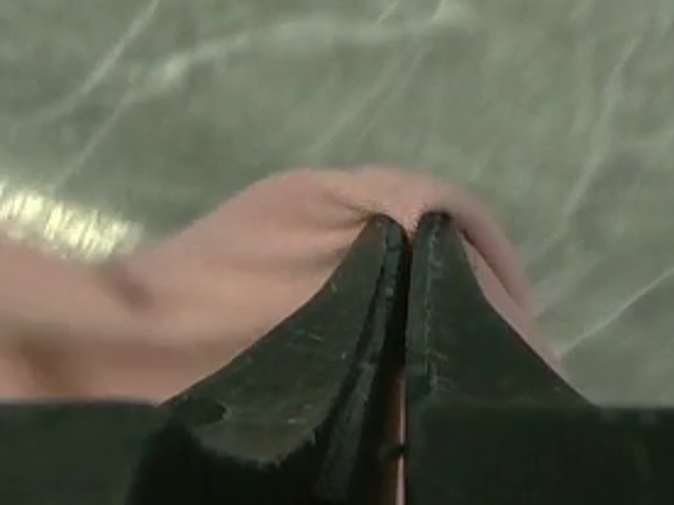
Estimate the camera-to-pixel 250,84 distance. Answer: roughly 465 mm
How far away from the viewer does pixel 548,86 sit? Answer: roughly 469 mm
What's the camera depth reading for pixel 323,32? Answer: roughly 470 mm
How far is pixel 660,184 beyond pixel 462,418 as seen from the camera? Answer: roughly 427 mm
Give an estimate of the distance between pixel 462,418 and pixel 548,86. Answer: roughly 454 mm
